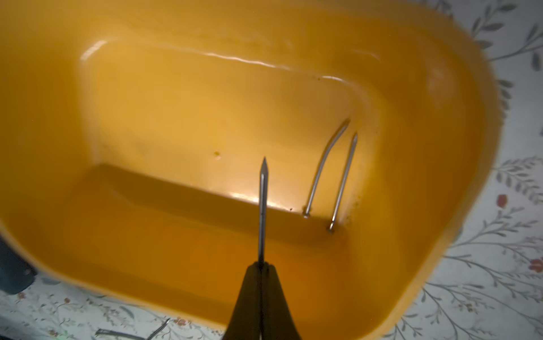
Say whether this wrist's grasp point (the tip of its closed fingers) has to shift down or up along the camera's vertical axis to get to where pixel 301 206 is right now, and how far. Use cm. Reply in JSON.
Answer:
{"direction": "up", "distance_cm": 2.1}

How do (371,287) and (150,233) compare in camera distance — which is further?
(150,233)

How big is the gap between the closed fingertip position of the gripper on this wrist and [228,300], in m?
0.06

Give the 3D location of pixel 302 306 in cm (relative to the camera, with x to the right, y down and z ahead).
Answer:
(2.8, 9.2, 13.4)

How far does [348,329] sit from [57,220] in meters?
0.21

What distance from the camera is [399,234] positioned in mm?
100

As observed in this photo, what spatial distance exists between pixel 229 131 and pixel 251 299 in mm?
101

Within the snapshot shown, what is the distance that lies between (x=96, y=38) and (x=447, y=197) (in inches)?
8.49

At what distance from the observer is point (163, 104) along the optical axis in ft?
0.46

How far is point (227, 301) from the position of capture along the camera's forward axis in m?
0.13

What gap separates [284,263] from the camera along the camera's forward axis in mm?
160

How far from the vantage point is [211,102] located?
0.14 meters

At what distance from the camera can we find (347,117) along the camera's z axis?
4.89 inches

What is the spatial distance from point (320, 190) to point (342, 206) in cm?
2.1

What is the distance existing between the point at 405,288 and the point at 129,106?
20.3cm

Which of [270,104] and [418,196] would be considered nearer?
[418,196]

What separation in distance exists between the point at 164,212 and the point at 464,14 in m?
0.24

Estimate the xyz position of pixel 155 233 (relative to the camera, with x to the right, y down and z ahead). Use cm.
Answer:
(-9.4, 5.4, 16.4)

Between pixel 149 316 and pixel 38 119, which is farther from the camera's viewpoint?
pixel 149 316

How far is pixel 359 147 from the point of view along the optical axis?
12.9 cm

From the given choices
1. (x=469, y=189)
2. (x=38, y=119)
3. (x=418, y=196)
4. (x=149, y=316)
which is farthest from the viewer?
(x=149, y=316)

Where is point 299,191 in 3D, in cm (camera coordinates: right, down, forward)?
(2.8, 1.8, 14.8)

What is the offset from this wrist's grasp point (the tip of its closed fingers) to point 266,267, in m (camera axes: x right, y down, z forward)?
(0.001, -0.006, -0.006)

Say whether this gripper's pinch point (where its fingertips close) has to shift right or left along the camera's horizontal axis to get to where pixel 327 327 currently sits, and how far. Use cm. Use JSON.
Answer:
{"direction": "right", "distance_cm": 4.0}

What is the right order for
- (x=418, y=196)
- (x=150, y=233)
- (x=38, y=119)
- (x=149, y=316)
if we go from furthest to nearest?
(x=149, y=316) > (x=150, y=233) > (x=38, y=119) > (x=418, y=196)

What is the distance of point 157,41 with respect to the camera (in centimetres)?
12.6

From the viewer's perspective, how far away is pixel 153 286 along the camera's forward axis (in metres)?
0.13
